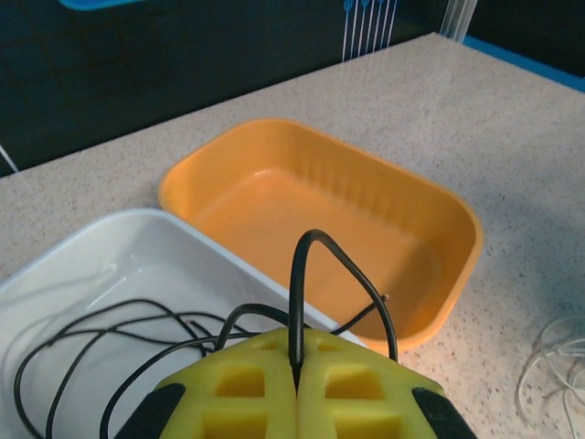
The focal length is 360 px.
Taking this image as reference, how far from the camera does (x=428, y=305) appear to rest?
0.28m

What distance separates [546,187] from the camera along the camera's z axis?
0.39 meters

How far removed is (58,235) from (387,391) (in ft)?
1.21

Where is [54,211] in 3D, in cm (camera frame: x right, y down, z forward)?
(-24.2, -0.7, 35.9)

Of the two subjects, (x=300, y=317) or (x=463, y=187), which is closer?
(x=300, y=317)

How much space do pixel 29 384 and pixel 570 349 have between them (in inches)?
15.35

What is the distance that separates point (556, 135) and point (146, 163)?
0.52m

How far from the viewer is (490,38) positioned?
2.234 ft

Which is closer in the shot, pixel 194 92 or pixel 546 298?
pixel 546 298

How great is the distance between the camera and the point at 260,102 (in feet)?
1.66

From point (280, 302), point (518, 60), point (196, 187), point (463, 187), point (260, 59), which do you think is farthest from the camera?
point (518, 60)

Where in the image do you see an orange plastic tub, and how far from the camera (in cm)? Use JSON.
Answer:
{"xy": [439, 197], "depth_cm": 29.5}

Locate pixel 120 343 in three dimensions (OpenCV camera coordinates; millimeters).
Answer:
(-128, 92, 262)

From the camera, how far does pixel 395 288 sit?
301mm

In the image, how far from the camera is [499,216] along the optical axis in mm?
363

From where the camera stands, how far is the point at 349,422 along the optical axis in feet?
0.19

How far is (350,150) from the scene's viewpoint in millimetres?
328

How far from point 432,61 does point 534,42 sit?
7.65 inches

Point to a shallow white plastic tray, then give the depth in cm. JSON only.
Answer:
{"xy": [110, 225], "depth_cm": 26.5}
